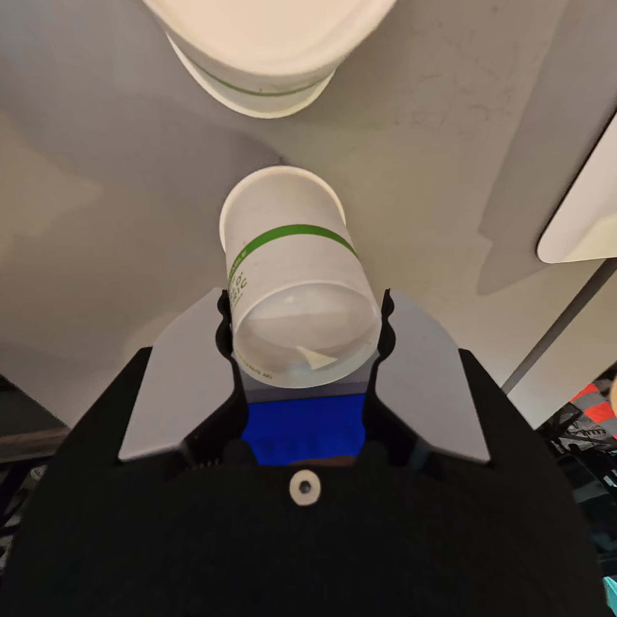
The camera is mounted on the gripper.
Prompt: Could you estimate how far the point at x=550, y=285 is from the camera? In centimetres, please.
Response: 26.7 centimetres

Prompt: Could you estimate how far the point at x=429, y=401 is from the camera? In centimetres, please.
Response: 7.0 centimetres

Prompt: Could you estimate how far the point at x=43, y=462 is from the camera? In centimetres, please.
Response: 160.9 centimetres

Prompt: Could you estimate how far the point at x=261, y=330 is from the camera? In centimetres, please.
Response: 10.0 centimetres

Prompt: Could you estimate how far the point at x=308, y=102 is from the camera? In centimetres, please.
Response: 14.2 centimetres

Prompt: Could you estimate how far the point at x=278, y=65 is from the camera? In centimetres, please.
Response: 5.3 centimetres

